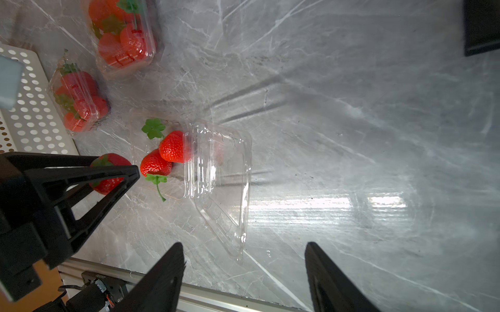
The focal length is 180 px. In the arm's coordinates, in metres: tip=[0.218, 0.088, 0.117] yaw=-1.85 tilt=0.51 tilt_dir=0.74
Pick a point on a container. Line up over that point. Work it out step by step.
Container: pixel (211, 179)
Spot straight below the gripper: (289, 183)
Offset right in the image ≈ -0.103 m
Offset up in the image ≈ -0.012 m (measured parallel to the ground, though from here the point appears above the landing spot)
Image right, in the arm's axes = (cos(yaw), sin(yaw)) = (cos(-1.85), sin(-1.85)) = (-0.276, -0.961)
Image up, in the arm's axes = (-sin(yaw), cos(yaw)) = (0.961, -0.276)
Move = offset right × image right + offset up × image up = -0.103 × (-0.276, -0.961) + (-0.012) × (0.961, -0.276) = (0.017, 0.102) m
Target = tip + move = (0.218, 0.088) + (0.017, 0.102) = (0.235, 0.190) m
Distance to move = √(0.017² + 0.102²) = 0.103 m
Lined up to begin with (within 0.02 m)? 0.103 ≥ 0.02, so no
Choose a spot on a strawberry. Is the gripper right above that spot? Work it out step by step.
Strawberry: pixel (155, 167)
Spot straight below the gripper: (289, 183)
Offset right in the image ≈ -0.170 m
Offset up in the image ≈ 0.003 m
Image right, in the arm's axes = (cos(yaw), sin(yaw)) = (cos(-1.85), sin(-1.85)) = (-0.276, -0.961)
Image up, in the arm's axes = (-sin(yaw), cos(yaw)) = (0.961, -0.276)
Move = offset right × image right + offset up × image up = -0.170 × (-0.276, -0.961) + 0.003 × (0.961, -0.276) = (0.050, 0.163) m
Target = tip + move = (0.218, 0.088) + (0.050, 0.163) = (0.268, 0.251) m
Distance to move = √(0.050² + 0.163²) = 0.170 m
Lined up (within 0.02 m)? 0.170 ≥ 0.02, so no
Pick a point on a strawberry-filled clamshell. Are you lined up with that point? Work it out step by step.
Strawberry-filled clamshell: pixel (82, 108)
Spot straight below the gripper: (289, 183)
Offset right in the image ≈ -0.311 m
Offset up in the image ≈ 0.074 m
Image right, in the arm's axes = (cos(yaw), sin(yaw)) = (cos(-1.85), sin(-1.85)) = (-0.276, -0.961)
Image up, in the arm's axes = (-sin(yaw), cos(yaw)) = (0.961, -0.276)
Move = offset right × image right + offset up × image up = -0.311 × (-0.276, -0.961) + 0.074 × (0.961, -0.276) = (0.157, 0.278) m
Target = tip + move = (0.218, 0.088) + (0.157, 0.278) = (0.375, 0.366) m
Distance to move = √(0.157² + 0.278²) = 0.319 m
Lined up (within 0.02 m)? 0.319 ≥ 0.02, so no
